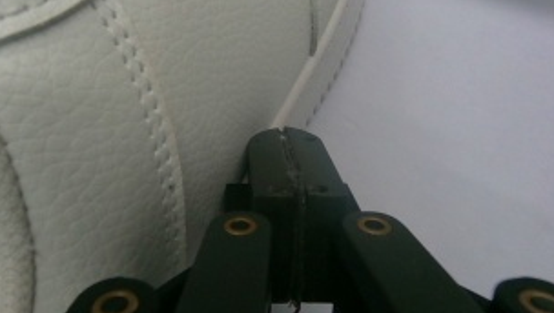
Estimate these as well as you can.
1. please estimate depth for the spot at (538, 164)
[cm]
13.4 cm.
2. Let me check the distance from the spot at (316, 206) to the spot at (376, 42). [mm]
96 mm.
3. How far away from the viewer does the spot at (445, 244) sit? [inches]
5.1 in.
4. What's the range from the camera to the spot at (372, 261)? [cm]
6.4 cm.
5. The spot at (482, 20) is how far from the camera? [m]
0.152 m.
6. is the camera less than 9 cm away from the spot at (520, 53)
No.
